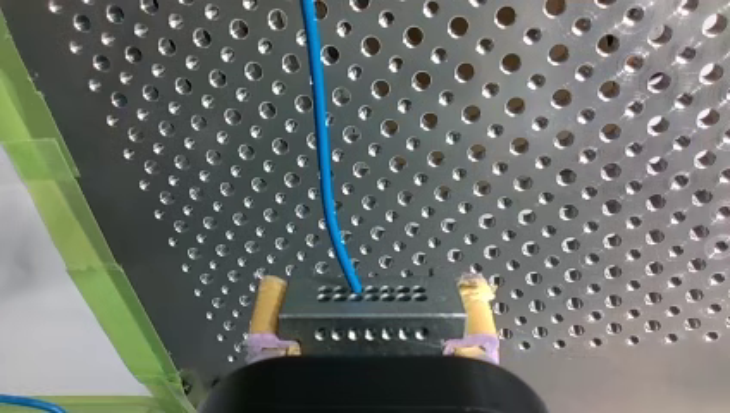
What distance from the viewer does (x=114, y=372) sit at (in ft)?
1.308

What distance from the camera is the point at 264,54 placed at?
0.248 meters

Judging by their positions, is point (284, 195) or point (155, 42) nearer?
point (155, 42)

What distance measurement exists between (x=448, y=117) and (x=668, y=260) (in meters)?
0.137

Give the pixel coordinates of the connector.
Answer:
[365,314]

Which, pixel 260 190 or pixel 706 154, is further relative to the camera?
pixel 260 190

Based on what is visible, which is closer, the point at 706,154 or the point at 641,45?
the point at 641,45

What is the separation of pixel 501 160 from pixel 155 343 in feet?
0.902

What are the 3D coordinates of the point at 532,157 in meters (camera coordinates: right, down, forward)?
(0.081, -0.031, 0.253)

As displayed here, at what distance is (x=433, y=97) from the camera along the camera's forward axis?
0.808 feet

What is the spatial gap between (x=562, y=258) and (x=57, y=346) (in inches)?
14.41

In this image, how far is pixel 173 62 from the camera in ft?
0.850

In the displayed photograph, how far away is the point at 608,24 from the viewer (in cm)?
21.6

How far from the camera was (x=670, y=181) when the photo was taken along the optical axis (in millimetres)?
246

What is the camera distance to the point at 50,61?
0.885ft

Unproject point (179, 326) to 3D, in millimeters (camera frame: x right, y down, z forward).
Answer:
(-130, 73, 361)

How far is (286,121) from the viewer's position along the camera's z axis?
0.265 m

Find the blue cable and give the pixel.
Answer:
(324, 145)

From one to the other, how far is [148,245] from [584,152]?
258 millimetres
